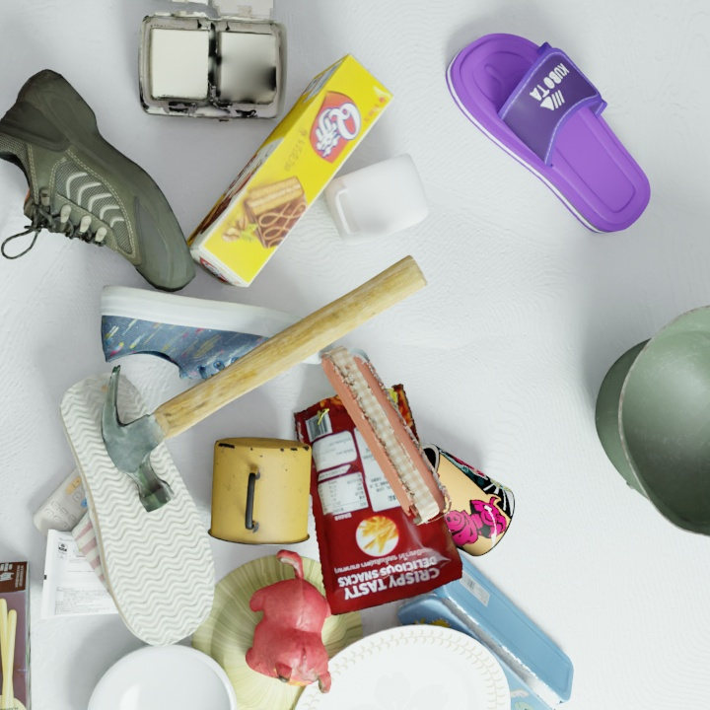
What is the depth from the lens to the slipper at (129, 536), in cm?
86.9
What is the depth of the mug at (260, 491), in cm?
87.8
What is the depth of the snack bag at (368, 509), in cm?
89.1
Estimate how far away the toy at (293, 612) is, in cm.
87.0
